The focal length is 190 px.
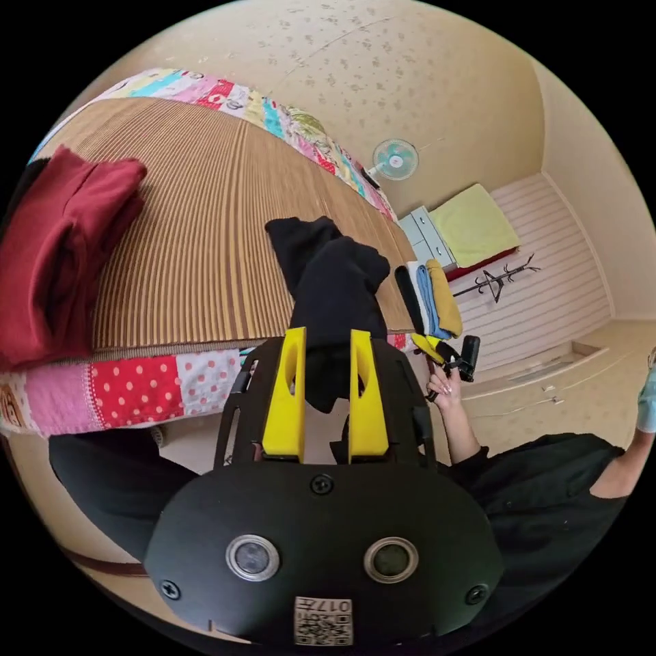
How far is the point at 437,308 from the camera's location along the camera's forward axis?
31.29 inches

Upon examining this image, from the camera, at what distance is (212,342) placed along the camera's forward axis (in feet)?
0.75

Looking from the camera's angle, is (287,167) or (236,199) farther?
(287,167)

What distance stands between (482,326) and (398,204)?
2015 millimetres

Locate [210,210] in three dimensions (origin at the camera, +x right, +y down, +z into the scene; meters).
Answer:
(-0.219, -0.227, 0.271)

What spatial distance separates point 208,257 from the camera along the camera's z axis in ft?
0.83

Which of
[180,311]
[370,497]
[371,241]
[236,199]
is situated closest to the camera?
[370,497]

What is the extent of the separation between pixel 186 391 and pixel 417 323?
868 mm

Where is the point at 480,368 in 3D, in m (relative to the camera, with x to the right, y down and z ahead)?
(2.168, 0.486, 2.257)

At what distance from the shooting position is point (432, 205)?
2.17 meters

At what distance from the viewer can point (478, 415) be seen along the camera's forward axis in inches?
49.82

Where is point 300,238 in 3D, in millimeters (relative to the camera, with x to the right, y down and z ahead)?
(-62, -200, 372)

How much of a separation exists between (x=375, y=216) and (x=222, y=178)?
0.96 metres

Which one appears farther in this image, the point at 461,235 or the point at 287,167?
the point at 461,235

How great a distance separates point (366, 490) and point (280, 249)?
387mm

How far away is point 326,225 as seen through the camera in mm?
434

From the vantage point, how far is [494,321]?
6.877ft

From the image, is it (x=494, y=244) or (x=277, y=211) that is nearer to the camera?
(x=277, y=211)

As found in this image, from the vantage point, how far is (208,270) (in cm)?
24.8

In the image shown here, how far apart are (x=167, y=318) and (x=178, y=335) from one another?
26 millimetres

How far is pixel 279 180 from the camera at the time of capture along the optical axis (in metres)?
0.46

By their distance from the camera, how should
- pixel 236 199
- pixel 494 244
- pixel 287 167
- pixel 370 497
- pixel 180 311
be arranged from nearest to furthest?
pixel 370 497 < pixel 180 311 < pixel 236 199 < pixel 287 167 < pixel 494 244

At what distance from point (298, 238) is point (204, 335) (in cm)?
26.9
